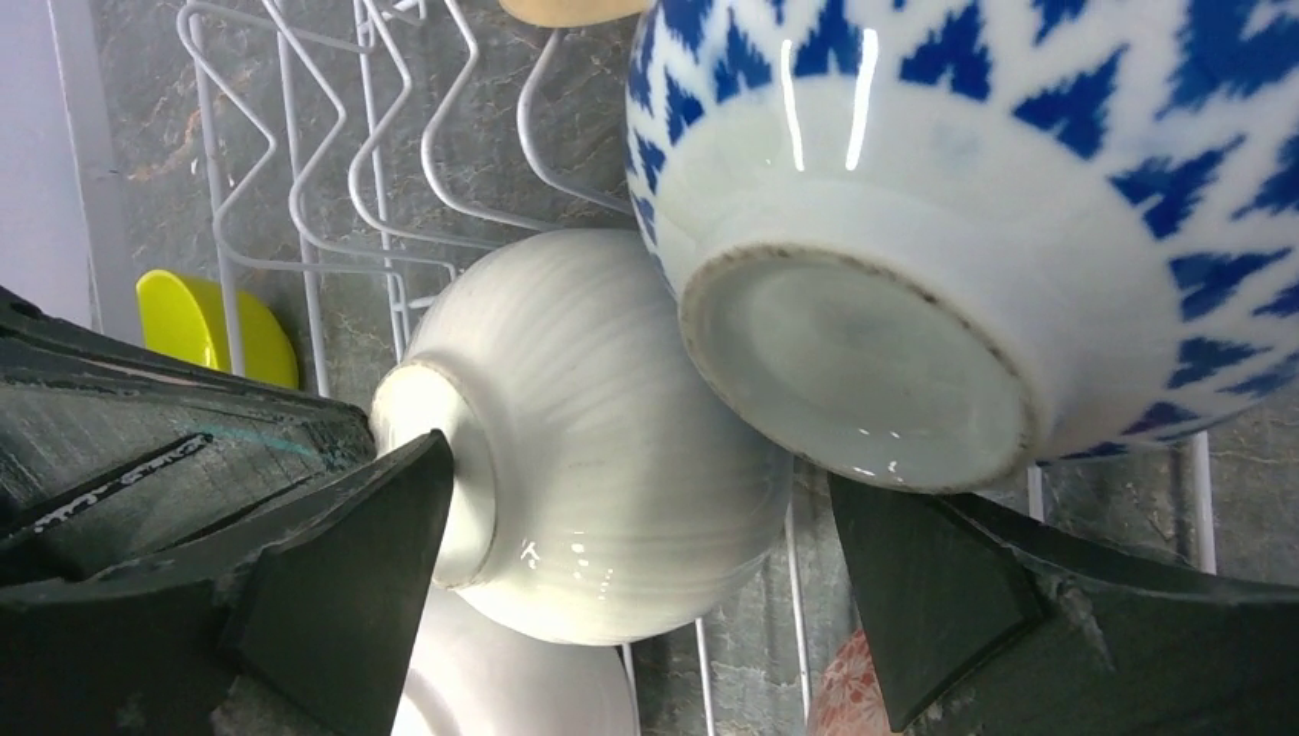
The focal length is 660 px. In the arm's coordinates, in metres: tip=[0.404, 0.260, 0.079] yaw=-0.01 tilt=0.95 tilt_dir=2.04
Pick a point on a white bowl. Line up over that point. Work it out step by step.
White bowl: pixel (619, 499)
Where the gripper would land: (639, 444)
Error right in the picture ≈ 0.003 m
Error up in the picture ≈ -0.010 m
Picture right, in the arm's axes = (cos(yaw), sin(yaw)) = (cos(-0.01), sin(-0.01)) = (1.000, -0.010)
Picture up, in the arm's axes = (-sin(yaw), cos(yaw)) = (0.010, 1.000)
Move = error right * picture right + error up * picture up = 0.003 * (1.000, -0.010) + (-0.010) * (0.010, 1.000) = (0.003, -0.010) m
Goal = tip + move = (0.404, 0.260) + (0.003, -0.010) = (0.407, 0.250) m
Length of the move = sqrt(0.003^2 + (-0.010)^2) = 0.010 m
Lined up to begin with (within 0.02 m)? 0.010 < 0.02, so yes
